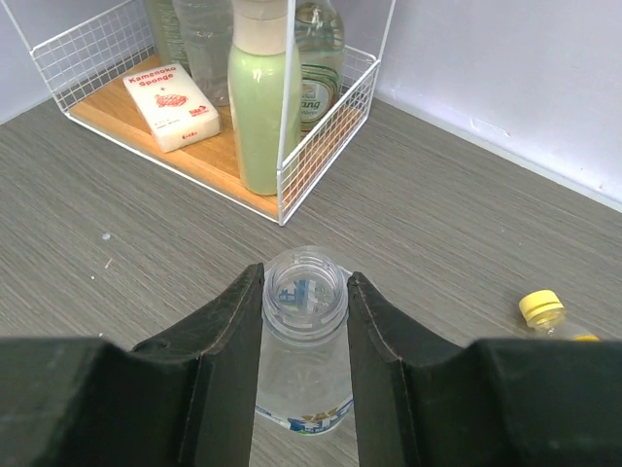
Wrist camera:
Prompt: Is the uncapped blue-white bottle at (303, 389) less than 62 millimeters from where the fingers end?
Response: Yep.

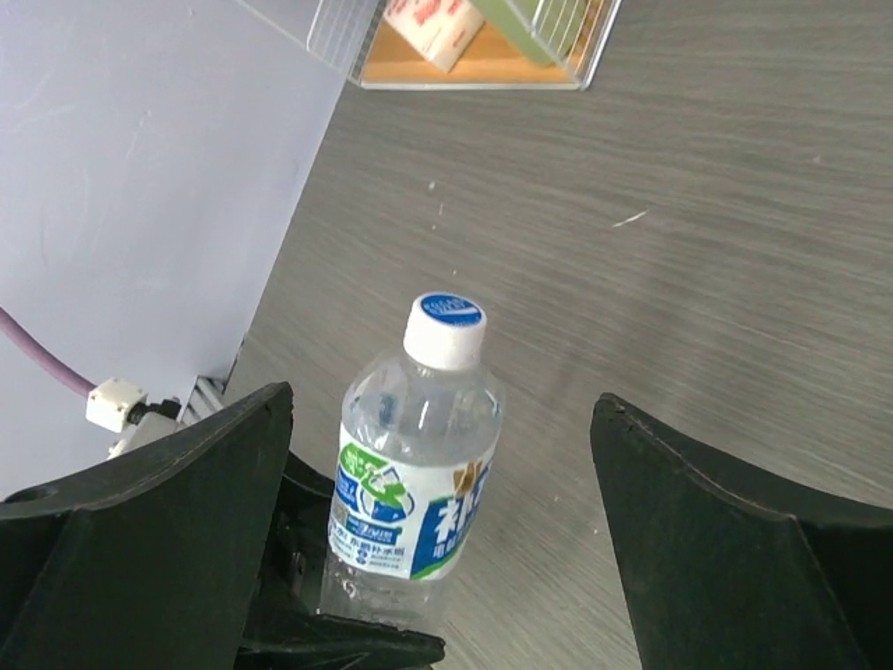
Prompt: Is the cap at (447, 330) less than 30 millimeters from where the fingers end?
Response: Nope.

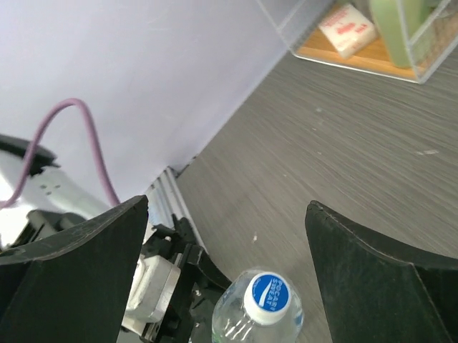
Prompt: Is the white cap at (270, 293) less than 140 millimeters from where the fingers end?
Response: Yep.

